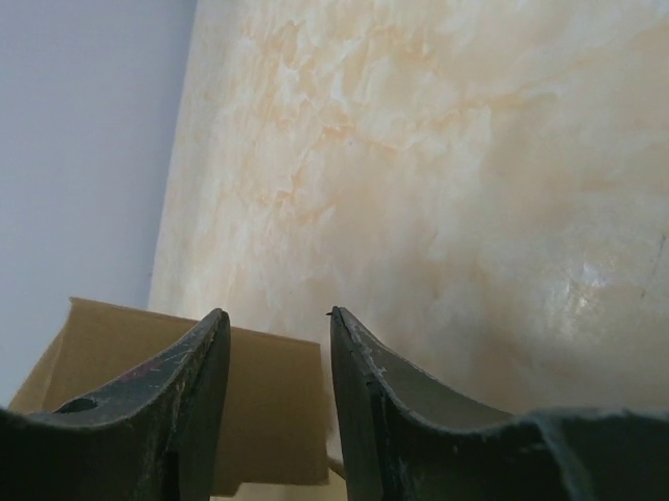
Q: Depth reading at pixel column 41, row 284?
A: 75.2 centimeters.
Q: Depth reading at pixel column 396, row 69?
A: 18.5 centimeters.
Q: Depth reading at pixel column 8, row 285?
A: 73.1 centimeters.
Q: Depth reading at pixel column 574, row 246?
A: 11.3 centimeters.
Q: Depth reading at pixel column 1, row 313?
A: 74.2 centimeters.
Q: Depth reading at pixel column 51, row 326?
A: 78.6 centimeters.
